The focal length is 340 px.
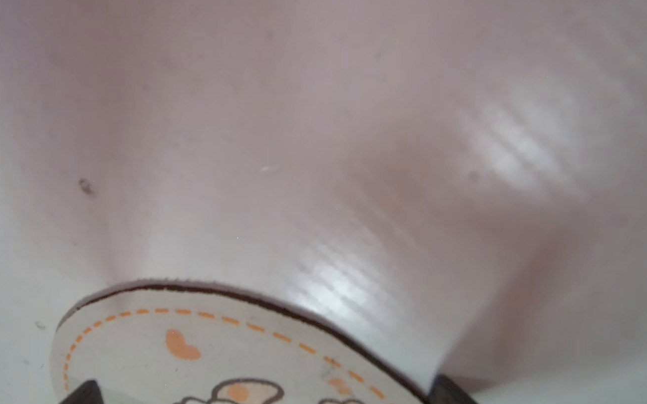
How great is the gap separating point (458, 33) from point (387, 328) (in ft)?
0.214

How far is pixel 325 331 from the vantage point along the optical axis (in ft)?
0.309

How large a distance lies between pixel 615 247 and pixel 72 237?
0.456 feet

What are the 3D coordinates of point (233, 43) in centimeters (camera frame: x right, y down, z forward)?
(-1.9, -3.0, 6.6)

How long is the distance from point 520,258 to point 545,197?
1.3 centimetres

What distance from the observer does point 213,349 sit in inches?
4.16

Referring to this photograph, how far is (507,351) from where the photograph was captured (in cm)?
8.9

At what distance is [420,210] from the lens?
7.6cm

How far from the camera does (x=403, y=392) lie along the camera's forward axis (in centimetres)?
9.9

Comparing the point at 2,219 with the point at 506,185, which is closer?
the point at 506,185

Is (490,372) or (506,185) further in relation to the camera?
(490,372)

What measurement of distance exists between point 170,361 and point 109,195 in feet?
0.201

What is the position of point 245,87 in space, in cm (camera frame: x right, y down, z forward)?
(-1.7, -2.3, 7.0)

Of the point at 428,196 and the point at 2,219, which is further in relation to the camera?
the point at 2,219

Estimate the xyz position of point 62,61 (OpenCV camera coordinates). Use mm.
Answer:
(-63, -32, 72)

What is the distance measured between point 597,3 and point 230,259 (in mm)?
85

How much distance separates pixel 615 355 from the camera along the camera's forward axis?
8.5cm

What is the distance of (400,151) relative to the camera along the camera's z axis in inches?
2.82

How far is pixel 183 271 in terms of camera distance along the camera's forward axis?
0.095m

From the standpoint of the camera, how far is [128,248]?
3.73 inches

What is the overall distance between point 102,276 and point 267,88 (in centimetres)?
8.4
